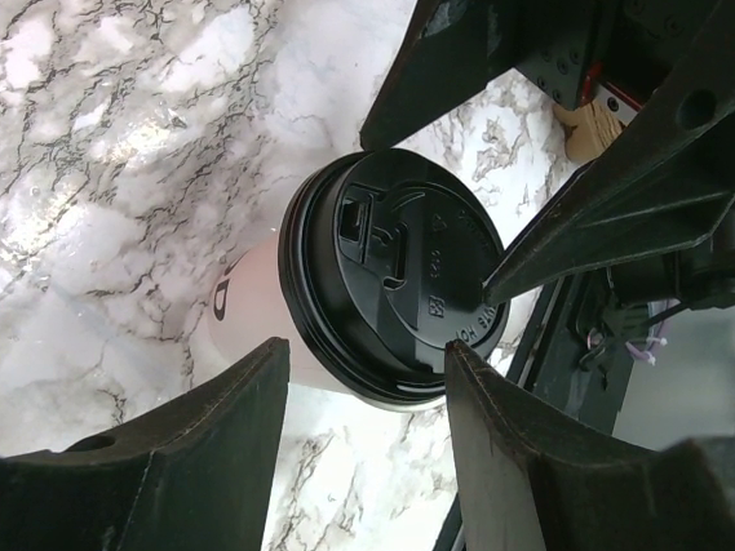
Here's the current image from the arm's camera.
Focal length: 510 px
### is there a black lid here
Yes.

